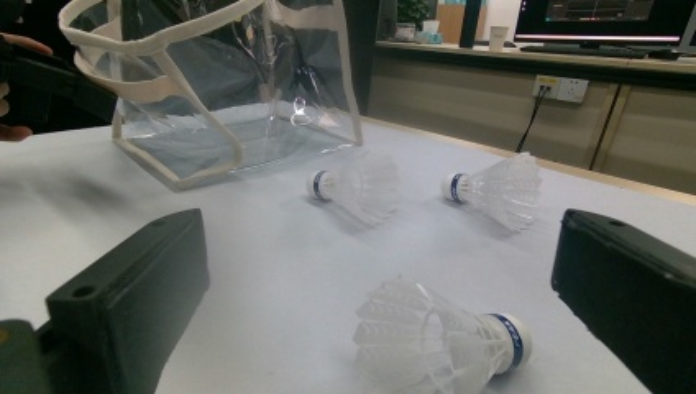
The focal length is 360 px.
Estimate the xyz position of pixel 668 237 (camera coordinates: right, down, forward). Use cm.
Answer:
(26.1, 3.3, 28.8)

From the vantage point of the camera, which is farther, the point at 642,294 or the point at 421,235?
the point at 421,235

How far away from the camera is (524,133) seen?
4.786 ft

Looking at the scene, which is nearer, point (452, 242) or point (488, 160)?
point (452, 242)

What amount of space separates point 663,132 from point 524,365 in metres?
1.428

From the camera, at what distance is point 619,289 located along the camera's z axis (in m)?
0.067

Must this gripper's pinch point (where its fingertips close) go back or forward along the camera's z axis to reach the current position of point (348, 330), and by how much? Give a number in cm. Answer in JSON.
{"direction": "forward", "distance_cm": 7.8}

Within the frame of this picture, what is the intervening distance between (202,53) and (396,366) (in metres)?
0.267

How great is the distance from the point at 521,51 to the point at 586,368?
152.3 cm

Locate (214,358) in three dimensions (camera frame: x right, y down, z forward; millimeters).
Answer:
(-65, 79, 172)

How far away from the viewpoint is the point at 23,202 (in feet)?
1.009

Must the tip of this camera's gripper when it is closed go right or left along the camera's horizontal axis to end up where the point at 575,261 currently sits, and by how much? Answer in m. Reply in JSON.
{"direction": "right", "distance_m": 0.041}

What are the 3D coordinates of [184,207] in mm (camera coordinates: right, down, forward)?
(-141, 10, 308)

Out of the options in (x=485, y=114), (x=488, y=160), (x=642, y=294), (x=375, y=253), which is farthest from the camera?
(x=485, y=114)

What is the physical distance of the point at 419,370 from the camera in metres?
0.158

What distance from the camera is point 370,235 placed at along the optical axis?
0.277 meters

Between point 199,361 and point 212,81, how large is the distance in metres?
0.231

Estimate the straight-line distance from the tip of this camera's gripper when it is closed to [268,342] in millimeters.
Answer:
109

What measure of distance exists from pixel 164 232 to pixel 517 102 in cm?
159.6

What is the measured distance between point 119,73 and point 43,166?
0.186 meters

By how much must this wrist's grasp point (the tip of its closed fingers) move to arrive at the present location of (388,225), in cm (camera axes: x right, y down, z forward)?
(2.4, 1.7, 17.9)

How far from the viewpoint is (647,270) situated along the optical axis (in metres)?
0.062

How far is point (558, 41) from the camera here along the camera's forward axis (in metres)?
1.596

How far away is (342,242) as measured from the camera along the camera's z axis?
0.880 ft

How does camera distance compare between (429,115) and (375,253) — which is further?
(429,115)

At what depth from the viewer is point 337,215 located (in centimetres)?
30.5

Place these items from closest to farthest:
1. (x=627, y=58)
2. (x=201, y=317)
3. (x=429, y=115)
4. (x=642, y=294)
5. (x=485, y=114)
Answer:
(x=642, y=294) < (x=201, y=317) < (x=627, y=58) < (x=485, y=114) < (x=429, y=115)
